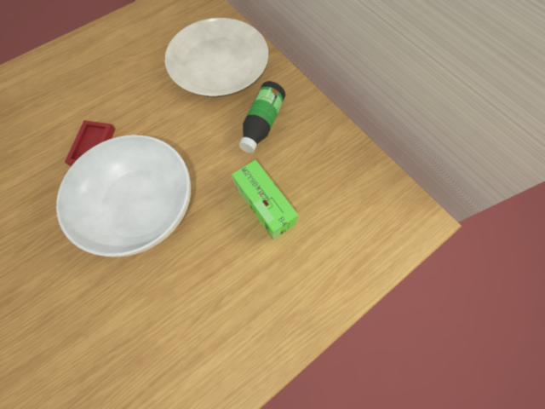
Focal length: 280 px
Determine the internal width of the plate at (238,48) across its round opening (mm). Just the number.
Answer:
216
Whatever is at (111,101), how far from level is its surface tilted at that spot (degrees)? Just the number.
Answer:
0
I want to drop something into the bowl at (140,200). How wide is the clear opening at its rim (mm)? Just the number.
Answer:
206
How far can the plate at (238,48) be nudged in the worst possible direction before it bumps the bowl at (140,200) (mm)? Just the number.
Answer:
136
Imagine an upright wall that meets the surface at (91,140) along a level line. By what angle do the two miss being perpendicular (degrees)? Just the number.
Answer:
0
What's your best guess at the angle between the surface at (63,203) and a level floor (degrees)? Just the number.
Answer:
81
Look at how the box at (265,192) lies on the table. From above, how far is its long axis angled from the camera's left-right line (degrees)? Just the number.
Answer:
55
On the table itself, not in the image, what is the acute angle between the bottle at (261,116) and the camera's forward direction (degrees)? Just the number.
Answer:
21
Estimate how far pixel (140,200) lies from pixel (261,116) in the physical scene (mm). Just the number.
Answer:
269
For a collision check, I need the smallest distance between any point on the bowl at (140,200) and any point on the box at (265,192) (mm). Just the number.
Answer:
70
